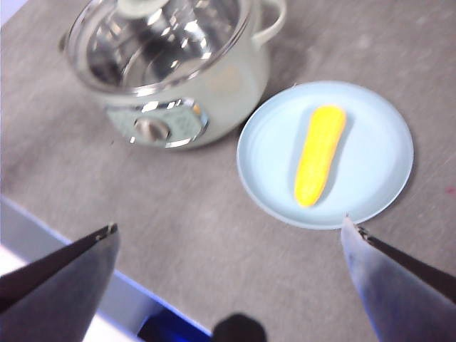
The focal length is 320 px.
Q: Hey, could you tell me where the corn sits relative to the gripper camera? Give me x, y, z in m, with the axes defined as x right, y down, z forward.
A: 0.096, -0.007, 0.364
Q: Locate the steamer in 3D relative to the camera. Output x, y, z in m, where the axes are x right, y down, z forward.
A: -0.085, -0.163, 0.496
